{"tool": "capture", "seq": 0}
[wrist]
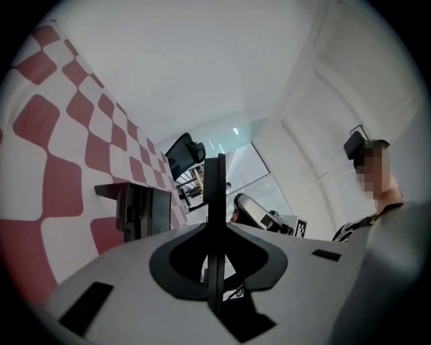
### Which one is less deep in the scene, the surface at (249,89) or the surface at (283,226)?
the surface at (283,226)

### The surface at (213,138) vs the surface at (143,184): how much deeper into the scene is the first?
approx. 1360 mm

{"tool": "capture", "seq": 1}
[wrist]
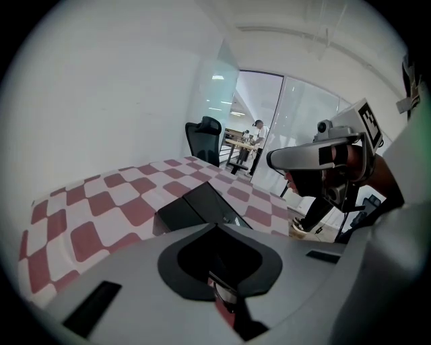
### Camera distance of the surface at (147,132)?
approx. 833 mm

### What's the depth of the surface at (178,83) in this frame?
approx. 832 mm

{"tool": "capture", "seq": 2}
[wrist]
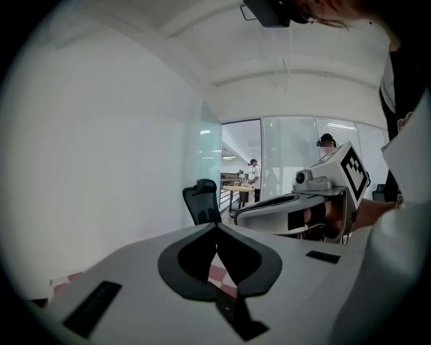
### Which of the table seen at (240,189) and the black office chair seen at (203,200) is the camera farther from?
the table

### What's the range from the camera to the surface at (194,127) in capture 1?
approx. 941 mm

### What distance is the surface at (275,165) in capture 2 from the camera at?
approx. 1795 mm

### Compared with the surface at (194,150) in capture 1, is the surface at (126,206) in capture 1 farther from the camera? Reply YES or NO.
NO

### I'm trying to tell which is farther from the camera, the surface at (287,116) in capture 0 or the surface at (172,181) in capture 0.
the surface at (287,116) in capture 0

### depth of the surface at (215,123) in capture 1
approx. 1059 mm

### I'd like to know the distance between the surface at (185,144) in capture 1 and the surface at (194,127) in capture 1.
approx. 468 mm

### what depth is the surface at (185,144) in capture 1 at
approx. 1353 mm

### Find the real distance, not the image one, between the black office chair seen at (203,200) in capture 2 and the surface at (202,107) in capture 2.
approx. 1479 mm

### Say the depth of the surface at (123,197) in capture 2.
approx. 678 mm

